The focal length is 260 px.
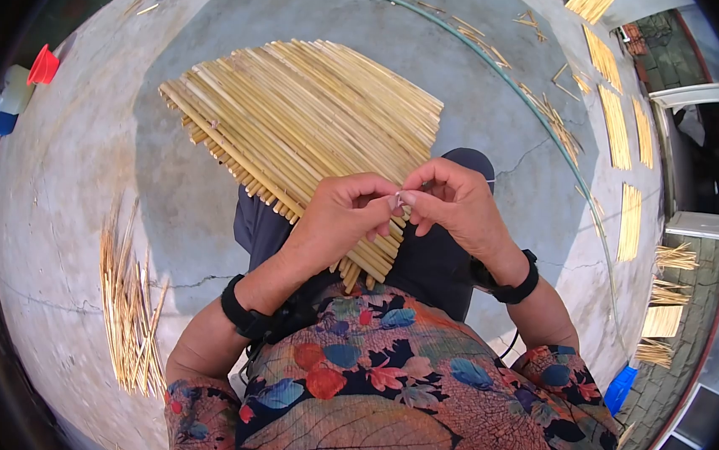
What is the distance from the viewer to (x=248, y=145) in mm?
279

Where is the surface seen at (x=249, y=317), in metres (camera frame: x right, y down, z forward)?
(-0.107, 0.088, 0.223)

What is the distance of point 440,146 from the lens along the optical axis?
805 millimetres

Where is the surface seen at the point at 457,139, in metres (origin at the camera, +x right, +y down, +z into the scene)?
(0.331, -0.291, 0.805)

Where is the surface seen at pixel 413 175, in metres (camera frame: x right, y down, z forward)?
(0.051, -0.046, 0.239)

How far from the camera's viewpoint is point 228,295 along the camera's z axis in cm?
22.8

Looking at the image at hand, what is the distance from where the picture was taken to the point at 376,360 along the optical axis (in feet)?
0.70

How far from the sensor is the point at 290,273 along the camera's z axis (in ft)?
0.71

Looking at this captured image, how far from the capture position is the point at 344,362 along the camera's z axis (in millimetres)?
209

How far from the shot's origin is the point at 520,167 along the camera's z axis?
83.9cm

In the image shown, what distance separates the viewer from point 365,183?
0.23 metres

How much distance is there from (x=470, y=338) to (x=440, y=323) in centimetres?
4.1

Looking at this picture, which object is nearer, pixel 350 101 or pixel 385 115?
pixel 350 101

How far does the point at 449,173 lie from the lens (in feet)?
0.72

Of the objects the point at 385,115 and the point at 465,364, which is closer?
the point at 465,364

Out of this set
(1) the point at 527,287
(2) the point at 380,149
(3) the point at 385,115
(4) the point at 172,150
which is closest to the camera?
(1) the point at 527,287

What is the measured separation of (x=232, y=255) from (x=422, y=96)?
76.2 cm

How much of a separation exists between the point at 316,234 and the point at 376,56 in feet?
2.61

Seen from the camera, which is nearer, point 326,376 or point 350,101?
point 326,376

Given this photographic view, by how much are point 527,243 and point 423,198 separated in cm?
89.0

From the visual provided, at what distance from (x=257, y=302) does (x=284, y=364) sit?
6.3 cm

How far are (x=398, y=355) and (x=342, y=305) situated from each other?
10.0 cm

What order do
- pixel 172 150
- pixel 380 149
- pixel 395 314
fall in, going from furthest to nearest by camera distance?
pixel 172 150, pixel 380 149, pixel 395 314
